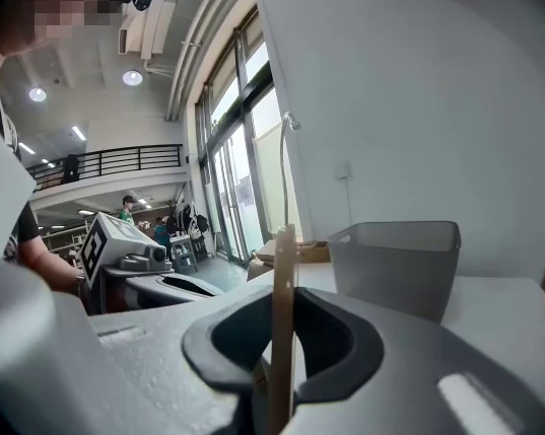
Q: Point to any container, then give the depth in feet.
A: (399,262), 0.9 ft
